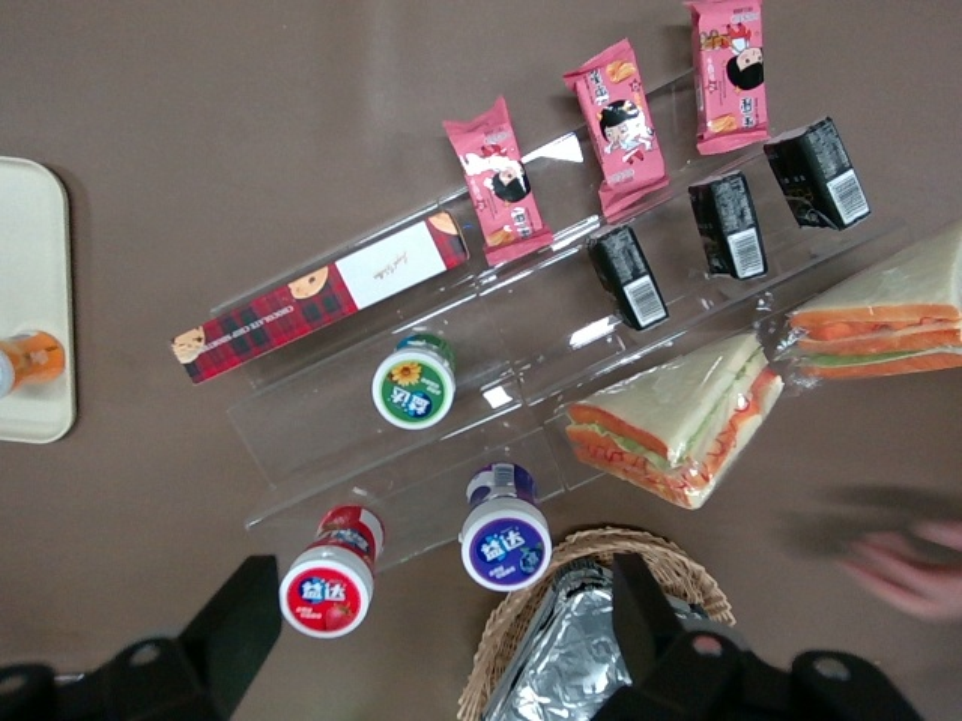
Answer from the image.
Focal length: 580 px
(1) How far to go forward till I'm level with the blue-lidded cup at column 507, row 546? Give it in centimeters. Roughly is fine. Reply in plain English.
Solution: The fingertips would draw even with the blue-lidded cup at column 507, row 546 after a forward move of 18cm.
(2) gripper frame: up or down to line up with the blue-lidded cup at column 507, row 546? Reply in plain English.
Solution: In the end effector's frame, pointing straight at the blue-lidded cup at column 507, row 546 requires the gripper to move down.
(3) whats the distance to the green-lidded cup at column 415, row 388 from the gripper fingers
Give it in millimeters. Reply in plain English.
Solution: The green-lidded cup at column 415, row 388 sits 240mm from the gripper's fingertips.
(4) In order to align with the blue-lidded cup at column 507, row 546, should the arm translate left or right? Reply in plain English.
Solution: Compared with the jaws, the blue-lidded cup at column 507, row 546 is off to the right.
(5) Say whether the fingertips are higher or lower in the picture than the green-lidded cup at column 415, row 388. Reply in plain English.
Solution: In the picture, the fingertips appear lower than the green-lidded cup at column 415, row 388.
